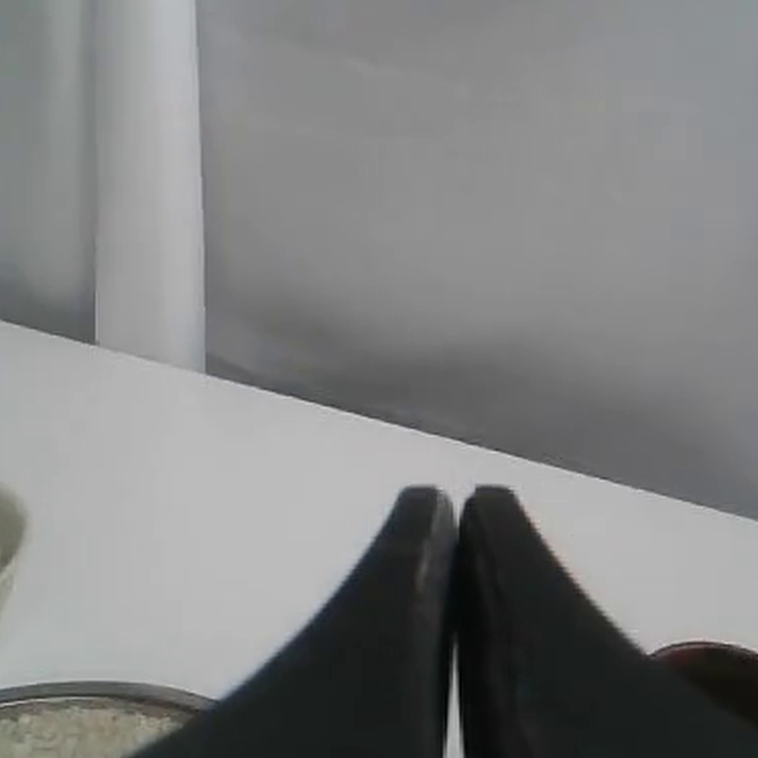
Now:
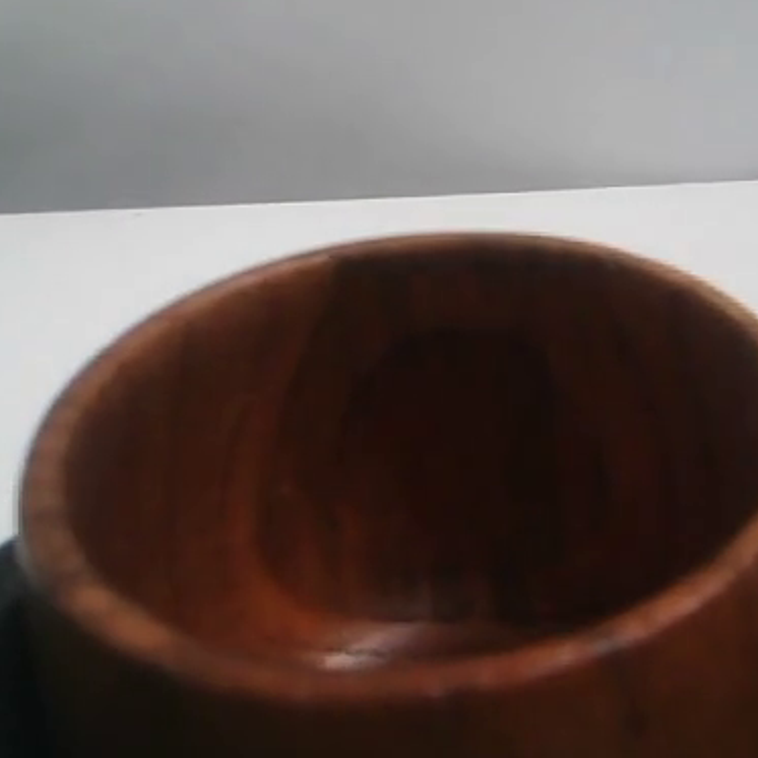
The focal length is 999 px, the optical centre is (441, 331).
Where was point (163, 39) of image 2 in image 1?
[585, 373]
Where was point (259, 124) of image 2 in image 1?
[625, 432]
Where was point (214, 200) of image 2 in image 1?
[584, 464]
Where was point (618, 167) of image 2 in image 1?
out of view
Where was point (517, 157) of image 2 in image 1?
out of view
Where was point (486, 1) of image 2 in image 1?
out of view
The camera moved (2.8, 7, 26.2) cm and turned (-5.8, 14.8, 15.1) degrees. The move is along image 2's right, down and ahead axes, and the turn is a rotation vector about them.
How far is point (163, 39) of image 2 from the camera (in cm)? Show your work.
Same point in image 1: (585, 373)
Lens distortion: small
Without the rotation = (585, 373) rotated by (5.8, -14.8, -15.1) degrees = (321, 267)
Shift in y = 267 - 39 = 228 px
Pixels from centre = 267 - 331 = -64 px
Depth = (focal length × move down - pixels from centre × move ahead) / shift = (999 × 7 - (-64) × 26.2) / 228 = (6993 - (-1676.8)) / 228 = 8669.8 / 228 = 38.0 cm
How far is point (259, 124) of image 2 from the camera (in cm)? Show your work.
Same point in image 1: (625, 432)
Lens distortion: small
Without the rotation = (625, 432) rotated by (5.8, -14.8, -15.1) degrees = (374, 314)
Shift in y = 314 - 124 = 190 px
Pixels from centre = 314 - 331 = -17 px
Depth = (focal length × move down - pixels from centre × move ahead) / shift = (999 × 7 - (-17) × 26.2) / 190 = (6993 - (-445.4)) / 190 = 7438.4 / 190 = 39.1 cm
